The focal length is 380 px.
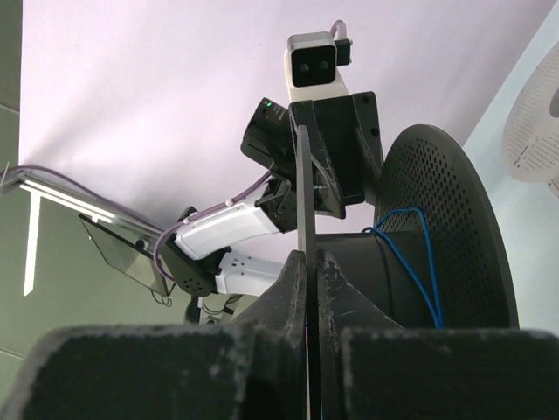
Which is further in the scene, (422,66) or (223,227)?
(422,66)

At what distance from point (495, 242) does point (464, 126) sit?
0.704m

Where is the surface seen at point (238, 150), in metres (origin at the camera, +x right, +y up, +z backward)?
(-0.093, 0.136, -0.880)

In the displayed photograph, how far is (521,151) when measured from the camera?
389mm

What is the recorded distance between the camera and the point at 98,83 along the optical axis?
0.866 meters

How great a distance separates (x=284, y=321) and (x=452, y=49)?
77.9 centimetres

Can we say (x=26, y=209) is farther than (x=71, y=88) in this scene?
Yes

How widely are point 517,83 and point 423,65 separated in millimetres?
186

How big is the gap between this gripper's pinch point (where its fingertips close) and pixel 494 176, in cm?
52.0

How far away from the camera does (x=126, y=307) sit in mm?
1558

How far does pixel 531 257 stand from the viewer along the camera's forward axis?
40.3 cm

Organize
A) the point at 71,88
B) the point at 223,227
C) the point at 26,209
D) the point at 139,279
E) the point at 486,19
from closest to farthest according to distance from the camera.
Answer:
the point at 223,227
the point at 486,19
the point at 71,88
the point at 139,279
the point at 26,209

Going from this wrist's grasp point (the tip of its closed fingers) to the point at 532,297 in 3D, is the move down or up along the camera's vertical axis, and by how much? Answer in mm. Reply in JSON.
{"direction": "down", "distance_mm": 76}

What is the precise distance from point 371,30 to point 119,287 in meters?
1.315

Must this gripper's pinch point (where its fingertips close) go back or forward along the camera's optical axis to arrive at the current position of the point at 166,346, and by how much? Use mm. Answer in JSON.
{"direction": "back", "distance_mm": 114}

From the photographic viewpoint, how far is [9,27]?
1085 millimetres

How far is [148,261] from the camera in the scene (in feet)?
3.088

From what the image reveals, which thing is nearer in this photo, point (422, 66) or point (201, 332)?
point (201, 332)

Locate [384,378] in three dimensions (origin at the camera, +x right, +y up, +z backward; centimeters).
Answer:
(0.9, -1.4, -3.1)

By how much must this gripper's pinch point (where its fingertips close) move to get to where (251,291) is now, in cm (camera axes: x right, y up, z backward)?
(-5.8, -11.7, -47.7)

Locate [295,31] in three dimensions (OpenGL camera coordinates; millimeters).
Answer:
(33, 352, -739)

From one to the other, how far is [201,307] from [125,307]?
2.588ft

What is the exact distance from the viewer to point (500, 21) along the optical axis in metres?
0.659

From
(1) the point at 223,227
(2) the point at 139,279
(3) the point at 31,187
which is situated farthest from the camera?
(2) the point at 139,279

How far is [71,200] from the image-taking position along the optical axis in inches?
38.92

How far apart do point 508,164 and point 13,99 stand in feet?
4.351

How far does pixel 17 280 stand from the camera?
159.6cm
